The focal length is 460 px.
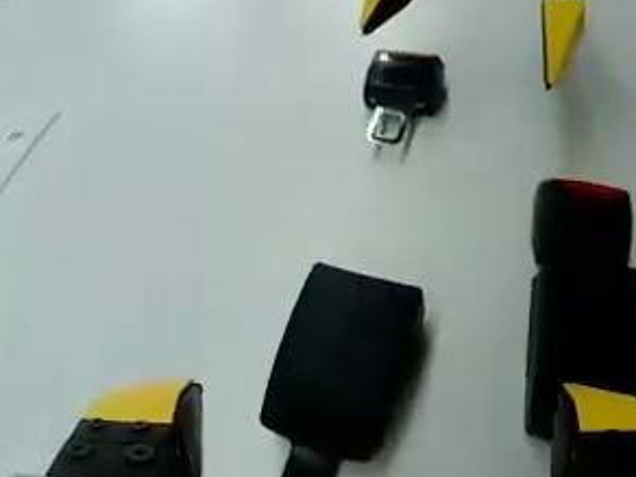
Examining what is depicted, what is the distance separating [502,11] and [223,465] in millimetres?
420

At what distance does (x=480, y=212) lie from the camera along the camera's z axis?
239mm

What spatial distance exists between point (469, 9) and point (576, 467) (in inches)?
16.11

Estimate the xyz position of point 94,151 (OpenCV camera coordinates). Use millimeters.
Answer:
(-171, -60, 317)

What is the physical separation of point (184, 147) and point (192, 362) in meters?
0.157

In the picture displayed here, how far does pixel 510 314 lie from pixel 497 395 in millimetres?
41

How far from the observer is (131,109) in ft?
1.123

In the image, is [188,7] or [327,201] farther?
[188,7]

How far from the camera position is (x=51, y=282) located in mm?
249

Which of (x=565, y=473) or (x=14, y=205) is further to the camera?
(x=14, y=205)

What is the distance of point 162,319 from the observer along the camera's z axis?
22.6 centimetres

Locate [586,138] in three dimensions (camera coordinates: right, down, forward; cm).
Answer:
(17.6, -6.2, 26.0)

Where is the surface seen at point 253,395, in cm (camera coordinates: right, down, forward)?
(-3.0, 7.1, 19.8)

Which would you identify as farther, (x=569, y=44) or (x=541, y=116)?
(x=541, y=116)

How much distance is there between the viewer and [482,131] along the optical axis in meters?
0.275

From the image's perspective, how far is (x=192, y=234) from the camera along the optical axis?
0.842 ft

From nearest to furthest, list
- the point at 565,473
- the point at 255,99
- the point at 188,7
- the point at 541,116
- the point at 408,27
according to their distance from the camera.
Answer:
the point at 565,473
the point at 541,116
the point at 255,99
the point at 408,27
the point at 188,7

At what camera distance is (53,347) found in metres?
0.222

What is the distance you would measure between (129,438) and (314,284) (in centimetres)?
11.6

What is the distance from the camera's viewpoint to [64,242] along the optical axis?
0.875 ft

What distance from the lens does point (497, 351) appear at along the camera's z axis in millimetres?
192

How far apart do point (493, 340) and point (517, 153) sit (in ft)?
0.414

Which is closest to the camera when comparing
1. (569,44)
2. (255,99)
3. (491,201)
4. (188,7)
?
(569,44)
